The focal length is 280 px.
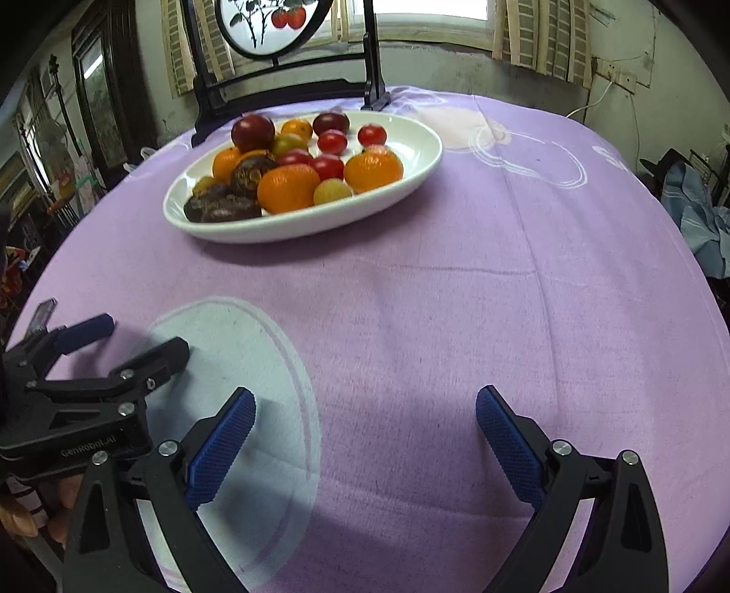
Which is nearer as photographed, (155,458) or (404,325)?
(155,458)

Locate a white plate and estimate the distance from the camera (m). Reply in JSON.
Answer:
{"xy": [297, 228], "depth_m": 0.152}

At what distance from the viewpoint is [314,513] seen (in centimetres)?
9.2

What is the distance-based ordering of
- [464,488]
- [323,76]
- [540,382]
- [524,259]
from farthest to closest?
1. [323,76]
2. [524,259]
3. [540,382]
4. [464,488]

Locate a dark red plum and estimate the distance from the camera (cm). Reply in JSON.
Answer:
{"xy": [252, 131], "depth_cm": 19.0}

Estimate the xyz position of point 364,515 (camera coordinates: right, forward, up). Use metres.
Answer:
(-0.001, 0.091, -0.082)

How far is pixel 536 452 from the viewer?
65 millimetres

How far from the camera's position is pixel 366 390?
12.4cm

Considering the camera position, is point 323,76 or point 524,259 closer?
point 524,259

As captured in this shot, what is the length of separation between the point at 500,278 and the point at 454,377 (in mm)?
72

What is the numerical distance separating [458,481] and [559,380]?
0.233 feet

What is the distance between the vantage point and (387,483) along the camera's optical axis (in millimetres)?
98

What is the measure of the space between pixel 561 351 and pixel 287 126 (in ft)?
1.090

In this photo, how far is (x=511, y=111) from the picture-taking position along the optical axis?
1.116 feet

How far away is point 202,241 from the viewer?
197mm

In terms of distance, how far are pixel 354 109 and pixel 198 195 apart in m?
0.329

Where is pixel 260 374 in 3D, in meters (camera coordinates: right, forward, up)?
(-0.053, 0.131, -0.032)

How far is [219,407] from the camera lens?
12.1 centimetres

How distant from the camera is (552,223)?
0.590 ft
